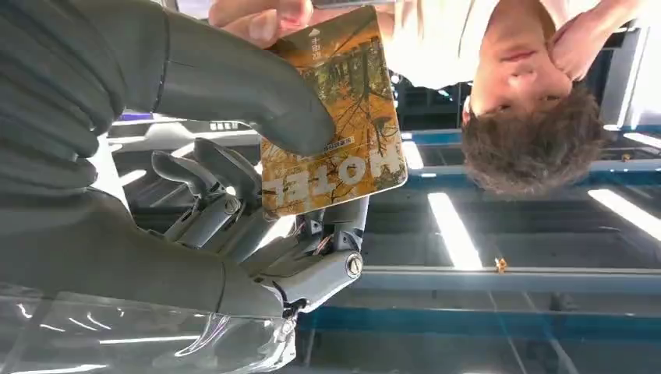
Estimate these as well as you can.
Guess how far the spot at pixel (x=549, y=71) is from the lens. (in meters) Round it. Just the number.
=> 0.46
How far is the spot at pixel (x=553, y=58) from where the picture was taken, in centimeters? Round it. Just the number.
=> 46
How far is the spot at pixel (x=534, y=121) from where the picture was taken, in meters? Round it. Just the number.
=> 0.46
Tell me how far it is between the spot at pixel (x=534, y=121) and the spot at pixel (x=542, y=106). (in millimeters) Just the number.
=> 24
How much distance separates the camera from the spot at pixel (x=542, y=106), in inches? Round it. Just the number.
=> 18
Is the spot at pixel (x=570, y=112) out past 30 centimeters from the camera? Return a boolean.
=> true
